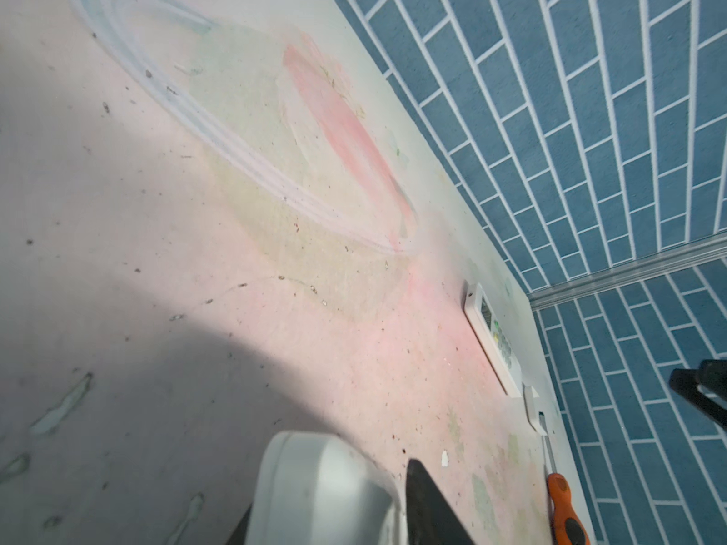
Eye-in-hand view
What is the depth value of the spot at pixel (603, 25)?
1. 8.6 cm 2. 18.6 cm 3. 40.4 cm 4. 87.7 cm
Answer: 3
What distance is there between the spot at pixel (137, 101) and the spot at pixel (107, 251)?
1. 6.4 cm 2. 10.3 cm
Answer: 1
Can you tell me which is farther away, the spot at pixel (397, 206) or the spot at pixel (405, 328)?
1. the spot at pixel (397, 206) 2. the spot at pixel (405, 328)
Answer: 1
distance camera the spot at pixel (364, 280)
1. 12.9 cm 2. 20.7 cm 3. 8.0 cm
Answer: 2
